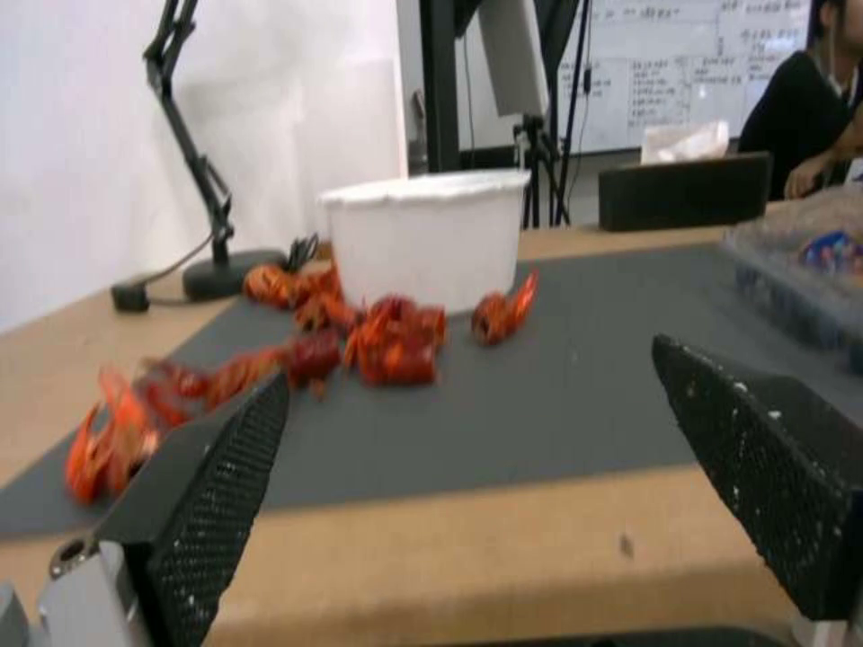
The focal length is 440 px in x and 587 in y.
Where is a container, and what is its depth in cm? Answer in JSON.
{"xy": [432, 239], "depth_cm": 38.0}
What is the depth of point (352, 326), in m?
0.388
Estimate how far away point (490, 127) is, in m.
2.496
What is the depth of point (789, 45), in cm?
241.8
